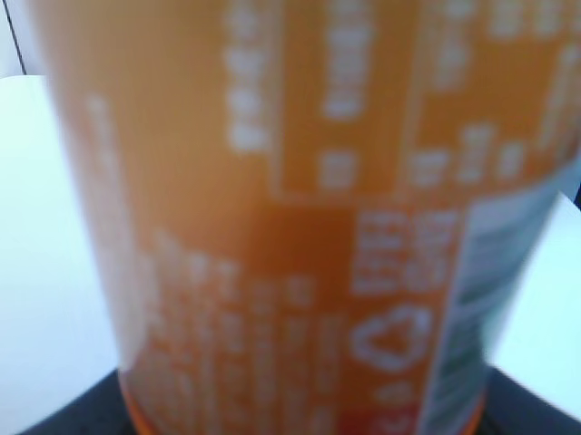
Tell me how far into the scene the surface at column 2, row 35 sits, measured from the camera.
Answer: 60.4 cm from the camera.
